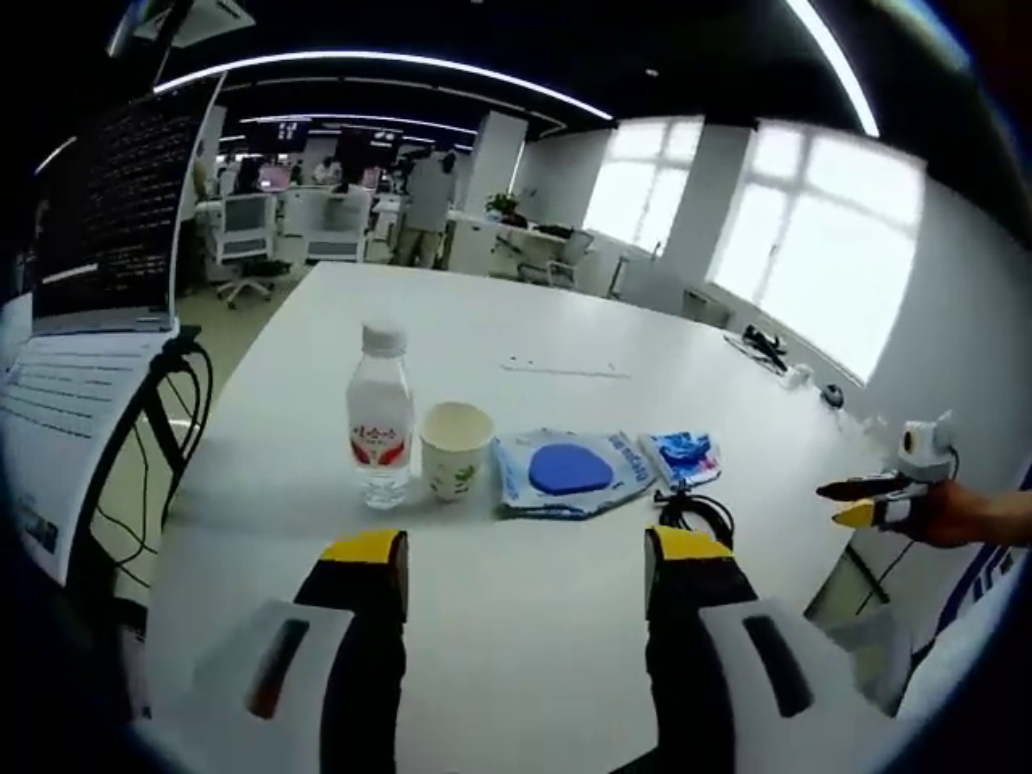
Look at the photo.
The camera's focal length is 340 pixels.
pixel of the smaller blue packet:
<682, 457>
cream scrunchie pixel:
No cream scrunchie in this image
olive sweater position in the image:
Can't see any olive sweater
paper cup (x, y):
<457, 449>
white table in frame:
True
